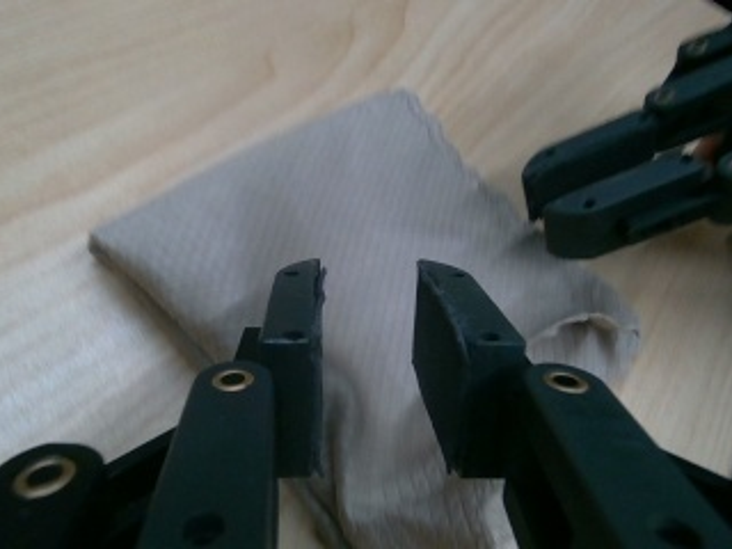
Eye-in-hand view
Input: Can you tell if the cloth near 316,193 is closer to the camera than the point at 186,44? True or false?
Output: True.
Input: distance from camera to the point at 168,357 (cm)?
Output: About 11.9cm.
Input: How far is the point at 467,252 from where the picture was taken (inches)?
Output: About 6.7in.
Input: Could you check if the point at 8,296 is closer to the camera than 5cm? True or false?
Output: False.
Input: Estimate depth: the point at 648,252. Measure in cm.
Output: About 20.5cm.
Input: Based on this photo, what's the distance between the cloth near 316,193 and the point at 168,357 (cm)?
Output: About 6.7cm.
